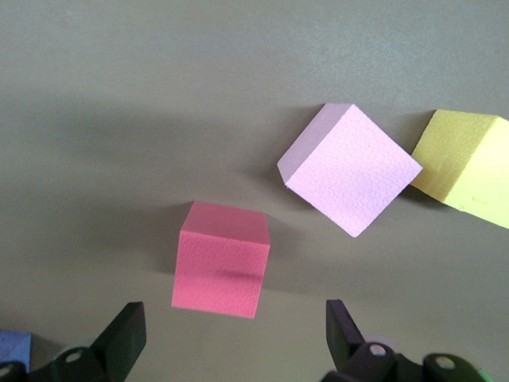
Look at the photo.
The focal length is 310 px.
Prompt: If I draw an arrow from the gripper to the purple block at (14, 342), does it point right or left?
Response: left

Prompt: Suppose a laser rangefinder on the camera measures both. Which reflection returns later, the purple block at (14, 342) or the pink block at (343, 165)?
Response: the purple block

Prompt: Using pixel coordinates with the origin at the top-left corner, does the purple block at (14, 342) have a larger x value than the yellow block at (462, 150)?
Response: no

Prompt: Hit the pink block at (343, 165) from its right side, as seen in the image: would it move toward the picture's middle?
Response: yes

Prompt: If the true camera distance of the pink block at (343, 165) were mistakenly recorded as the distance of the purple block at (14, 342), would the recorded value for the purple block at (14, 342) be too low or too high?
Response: too low

